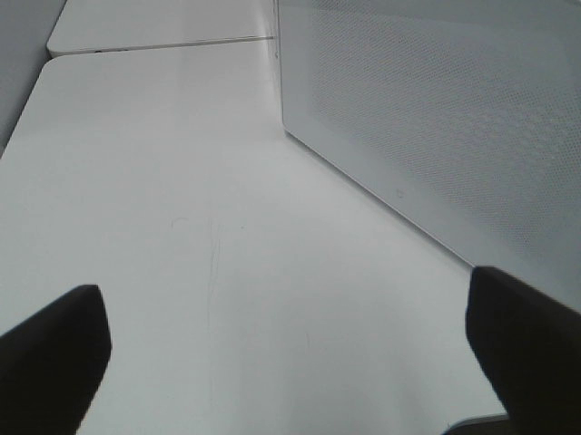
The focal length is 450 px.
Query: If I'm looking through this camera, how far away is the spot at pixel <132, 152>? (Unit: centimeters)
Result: About 52.9 centimeters from the camera.
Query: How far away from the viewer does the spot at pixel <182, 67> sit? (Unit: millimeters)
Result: It's roughly 643 millimeters from the lens.
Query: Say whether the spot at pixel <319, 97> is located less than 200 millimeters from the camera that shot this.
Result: No.
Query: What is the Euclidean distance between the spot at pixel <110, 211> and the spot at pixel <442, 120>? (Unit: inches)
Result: I get 13.3 inches.
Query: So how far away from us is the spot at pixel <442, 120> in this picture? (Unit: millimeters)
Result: I'd estimate 337 millimeters.
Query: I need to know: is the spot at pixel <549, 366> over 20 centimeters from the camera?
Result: No.
